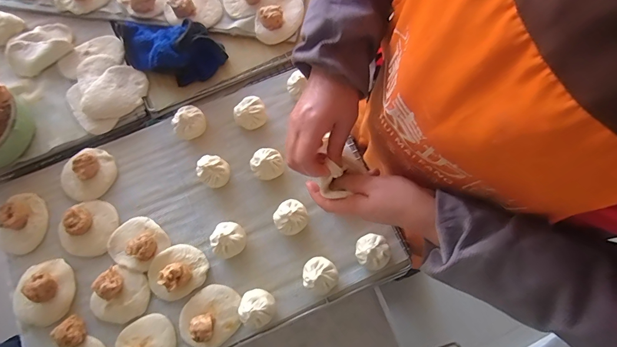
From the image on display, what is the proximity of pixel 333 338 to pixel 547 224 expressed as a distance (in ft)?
1.255

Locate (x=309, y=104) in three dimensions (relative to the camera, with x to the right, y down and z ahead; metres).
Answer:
(0.001, -0.076, 0.385)

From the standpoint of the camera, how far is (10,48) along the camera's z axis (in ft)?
2.118

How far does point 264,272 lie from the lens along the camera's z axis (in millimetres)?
566

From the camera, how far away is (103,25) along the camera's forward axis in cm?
67.0

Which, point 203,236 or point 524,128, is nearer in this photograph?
point 524,128

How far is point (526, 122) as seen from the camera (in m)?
0.213

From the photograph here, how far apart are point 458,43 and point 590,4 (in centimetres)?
8.1

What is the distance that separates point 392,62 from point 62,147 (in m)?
0.579

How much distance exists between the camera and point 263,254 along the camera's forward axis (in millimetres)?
573

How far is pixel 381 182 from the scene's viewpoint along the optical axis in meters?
0.378

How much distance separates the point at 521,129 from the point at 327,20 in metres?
0.222

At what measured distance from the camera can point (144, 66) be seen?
618 millimetres

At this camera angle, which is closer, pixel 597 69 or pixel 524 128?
pixel 597 69

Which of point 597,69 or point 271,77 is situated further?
point 271,77

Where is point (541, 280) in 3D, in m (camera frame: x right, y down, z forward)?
(0.201, 0.093, 0.304)

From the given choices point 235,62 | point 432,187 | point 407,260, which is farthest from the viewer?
point 235,62

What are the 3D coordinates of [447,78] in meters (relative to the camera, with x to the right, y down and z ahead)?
(0.102, -0.070, 0.257)

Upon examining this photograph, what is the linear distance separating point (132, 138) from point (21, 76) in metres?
0.248

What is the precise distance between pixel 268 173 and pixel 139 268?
0.828ft

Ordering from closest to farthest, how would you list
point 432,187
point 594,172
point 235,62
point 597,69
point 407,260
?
point 597,69
point 594,172
point 432,187
point 407,260
point 235,62

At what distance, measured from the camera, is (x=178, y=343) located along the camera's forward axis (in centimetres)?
53.2

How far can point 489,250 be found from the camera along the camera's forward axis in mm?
317
